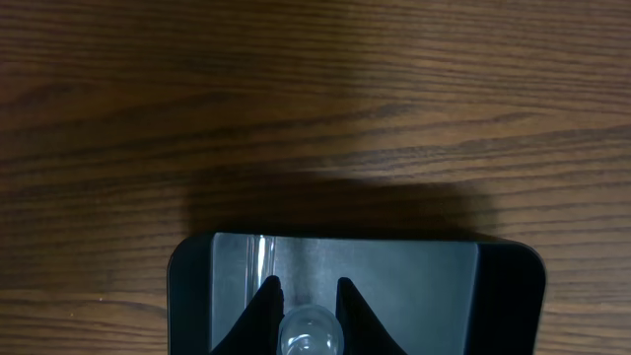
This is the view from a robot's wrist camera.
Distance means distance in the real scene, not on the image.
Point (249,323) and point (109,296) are 16.5 cm apart.
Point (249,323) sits 6.9 cm from the camera.
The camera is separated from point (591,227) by 20.6 cm.
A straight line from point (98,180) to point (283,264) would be 11.6 cm long.
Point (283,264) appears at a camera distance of 19.3 cm.
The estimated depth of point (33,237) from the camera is 18.2 cm.
